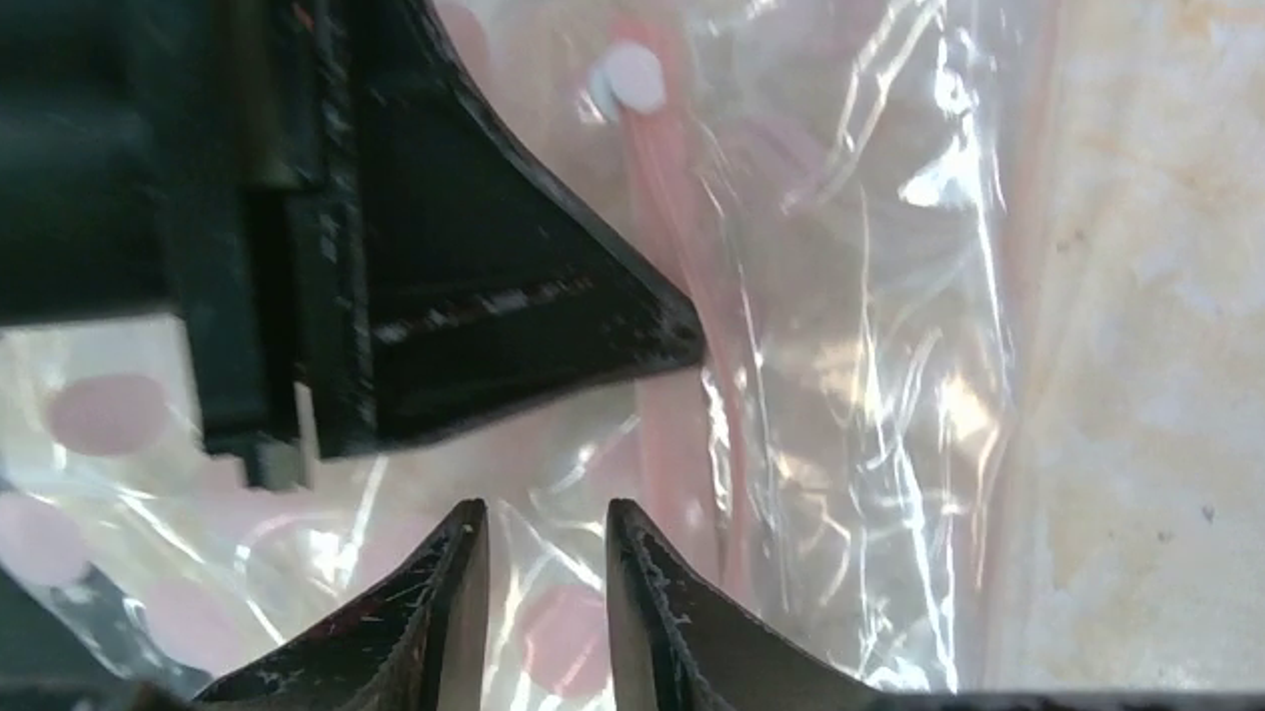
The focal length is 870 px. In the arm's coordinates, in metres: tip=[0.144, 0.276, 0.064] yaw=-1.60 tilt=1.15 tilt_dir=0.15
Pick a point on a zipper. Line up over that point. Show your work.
Zipper: pixel (657, 193)
Spot straight below the gripper: (636, 542)
Offset right in the image ≈ 0.008 m
Offset up in the image ≈ 0.083 m
Image right, in the arm's axes = (cos(yaw), sin(yaw)) = (cos(-1.60), sin(-1.60)) = (-0.029, -1.000)
Image up, in the arm's axes = (-sin(yaw), cos(yaw)) = (1.000, -0.029)
Move = offset right × image right + offset up × image up = 0.008 × (-0.029, -1.000) + 0.083 × (1.000, -0.029) = (0.083, -0.010) m
Target = tip + move = (0.144, 0.276) + (0.083, -0.010) = (0.227, 0.266) m
Distance to move = √(0.083² + (-0.010)²) = 0.084 m
Lined up before the move (within 0.02 m)? 0.084 ≥ 0.02, so no
